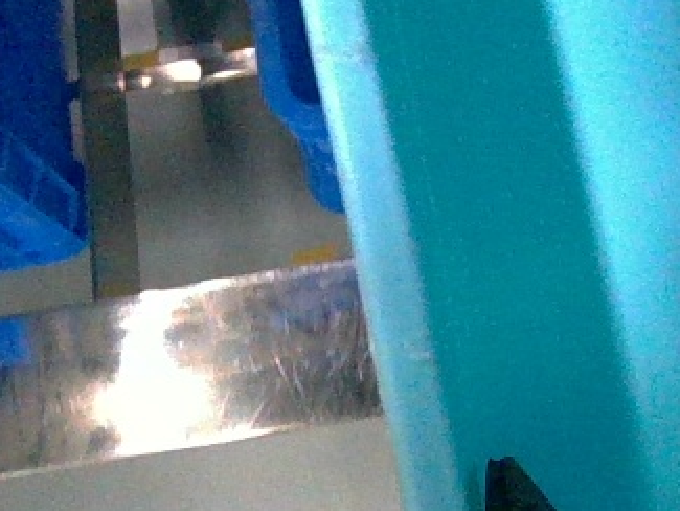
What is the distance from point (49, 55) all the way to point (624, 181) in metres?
0.515

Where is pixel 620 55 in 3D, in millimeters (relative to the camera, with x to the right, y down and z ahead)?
(49, -35, 150)

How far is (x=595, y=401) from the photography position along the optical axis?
0.143 metres

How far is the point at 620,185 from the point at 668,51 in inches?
1.02

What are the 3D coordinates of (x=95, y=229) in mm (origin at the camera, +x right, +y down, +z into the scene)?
(-162, -16, 575)

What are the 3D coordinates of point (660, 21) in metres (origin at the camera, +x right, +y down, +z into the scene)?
(0.057, -0.041, 0.150)

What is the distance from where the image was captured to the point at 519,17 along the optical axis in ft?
0.493

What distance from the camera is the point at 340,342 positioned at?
185mm

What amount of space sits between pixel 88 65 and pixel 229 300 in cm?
50.9

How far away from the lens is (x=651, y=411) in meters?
0.142

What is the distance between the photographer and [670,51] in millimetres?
150

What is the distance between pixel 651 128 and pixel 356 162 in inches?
3.97

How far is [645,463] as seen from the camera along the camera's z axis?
141mm

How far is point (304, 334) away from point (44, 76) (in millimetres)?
444

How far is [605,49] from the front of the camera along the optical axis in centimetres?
15.0

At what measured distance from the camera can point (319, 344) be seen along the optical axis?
18.9 centimetres

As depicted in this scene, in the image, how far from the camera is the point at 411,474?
71 mm
